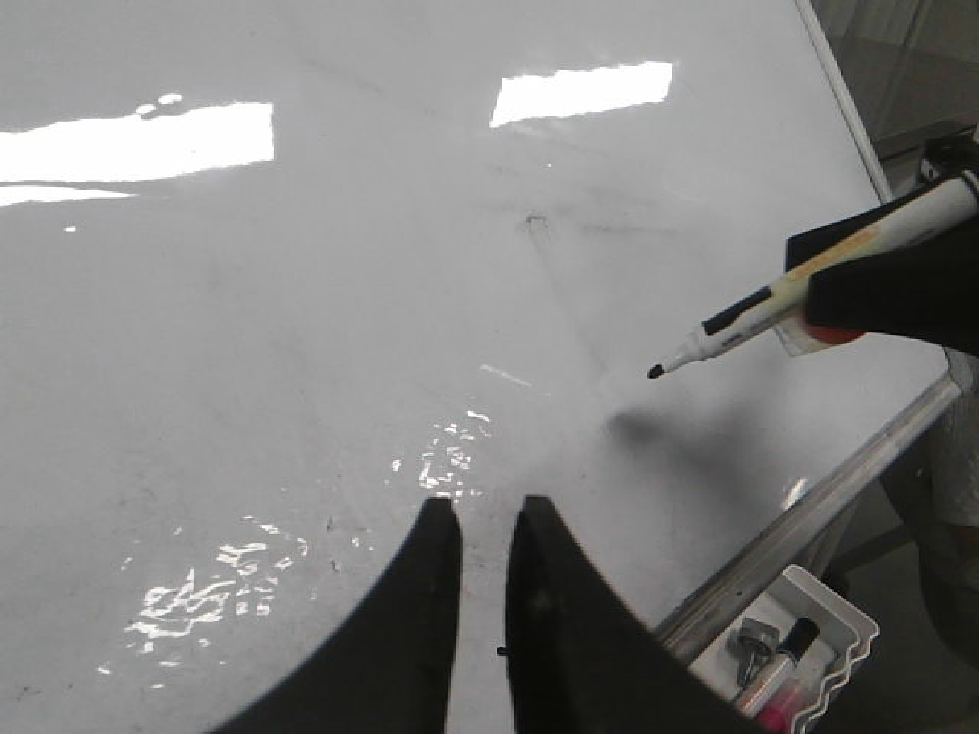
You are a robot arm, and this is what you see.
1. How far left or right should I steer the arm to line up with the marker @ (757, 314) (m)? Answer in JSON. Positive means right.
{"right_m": 0.108}
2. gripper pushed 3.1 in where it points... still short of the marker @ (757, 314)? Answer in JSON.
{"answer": true}
